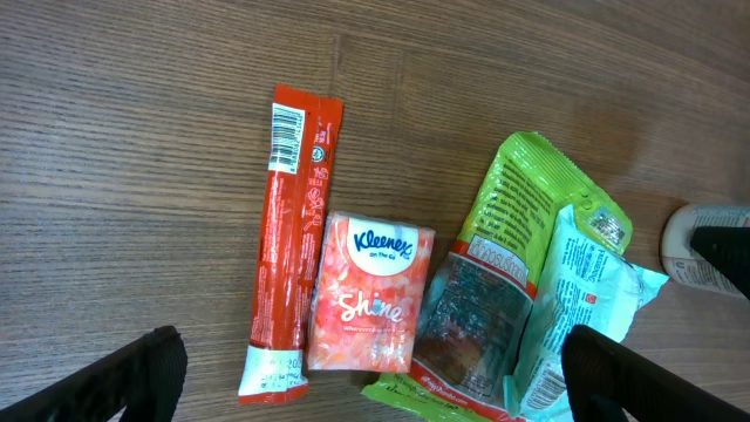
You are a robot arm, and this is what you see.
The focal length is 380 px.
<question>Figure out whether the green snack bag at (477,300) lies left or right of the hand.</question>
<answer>right</answer>
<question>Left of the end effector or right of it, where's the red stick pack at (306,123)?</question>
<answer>left</answer>
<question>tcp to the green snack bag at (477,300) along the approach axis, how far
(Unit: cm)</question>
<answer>9.4</answer>
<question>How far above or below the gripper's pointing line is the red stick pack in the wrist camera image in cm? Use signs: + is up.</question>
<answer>+2.9</answer>
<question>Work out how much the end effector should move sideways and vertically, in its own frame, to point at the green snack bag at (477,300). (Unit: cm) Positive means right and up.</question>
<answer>+5.6, -6.2</answer>
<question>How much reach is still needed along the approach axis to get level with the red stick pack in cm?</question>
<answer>11.6</answer>
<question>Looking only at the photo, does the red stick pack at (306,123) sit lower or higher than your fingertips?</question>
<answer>higher</answer>
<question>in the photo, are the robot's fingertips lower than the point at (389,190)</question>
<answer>yes</answer>
